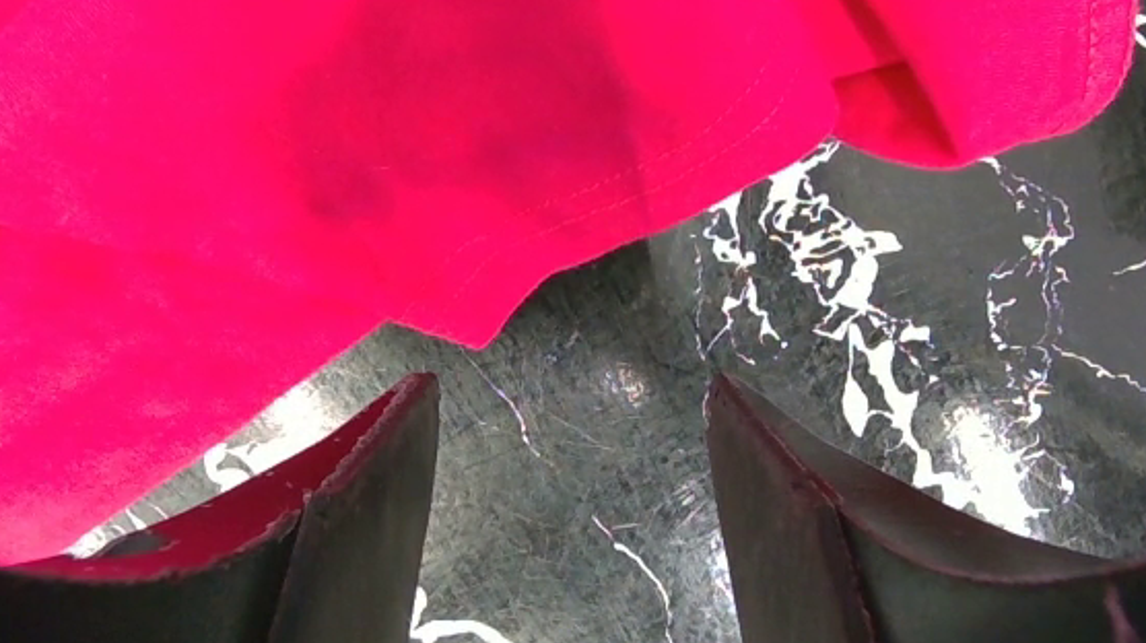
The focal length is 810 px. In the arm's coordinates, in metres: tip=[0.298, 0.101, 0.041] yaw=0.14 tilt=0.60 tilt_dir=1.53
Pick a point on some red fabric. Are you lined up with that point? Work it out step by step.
Red fabric: at (285, 71)
Spot straight below the gripper: (552, 335)
Offset right in the image ≈ -0.044 m
Offset up in the image ≈ 0.059 m
Image right, in the arm's axes = (cos(yaw), sin(yaw)) = (cos(0.14), sin(0.14)) = (0.990, 0.140)
Image up, in the arm's axes = (-sin(yaw), cos(yaw)) = (-0.140, 0.990)
Move = offset right × image right + offset up × image up = -0.044 × (0.990, 0.140) + 0.059 × (-0.140, 0.990) = (-0.052, 0.052) m
Goal = tip + move = (0.298, 0.101) + (-0.052, 0.052) = (0.246, 0.153) m
Length of the move = √((-0.052)² + 0.052²) = 0.074 m
Lined up (within 0.02 m)? 0.074 ≥ 0.02, so no
